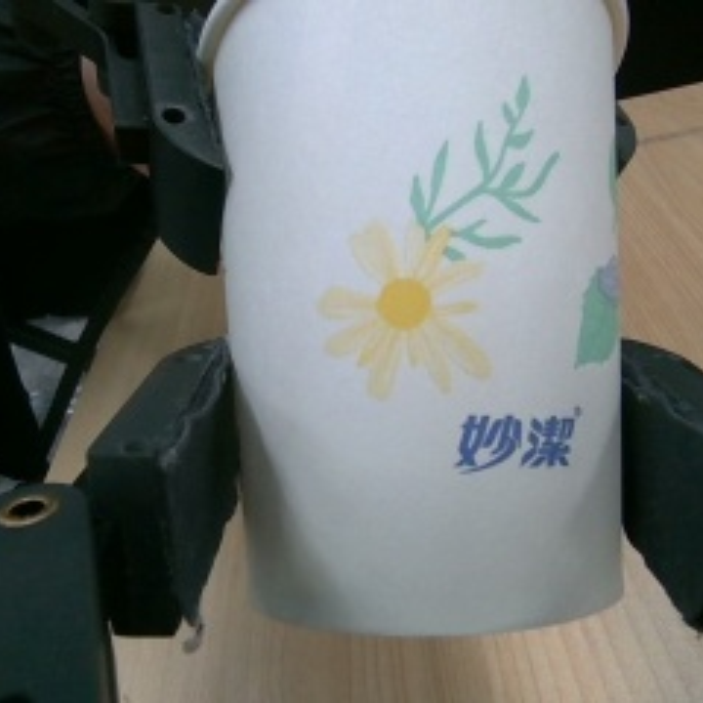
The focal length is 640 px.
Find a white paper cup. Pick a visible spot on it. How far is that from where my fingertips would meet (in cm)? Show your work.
Where the fingertips would meet: pixel (415, 388), depth ≈ 11.2 cm
White paper cup: pixel (414, 112), depth ≈ 7.4 cm
Forward = object depth - fingertip depth = 7.4 - 11.2 = -3.8 cm
Right of the fingertips ≈ -0.3 cm
Down from the fingertips ≈ -3.4 cm
Distance = sqrt(forward^2 + right^2 + down^2) = sqrt((-3.8)^2 + (-0.3)^2 + (-3.4)^2) = 5.1 cm
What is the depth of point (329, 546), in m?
0.079
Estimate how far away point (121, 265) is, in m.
0.407
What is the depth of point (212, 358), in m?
0.091
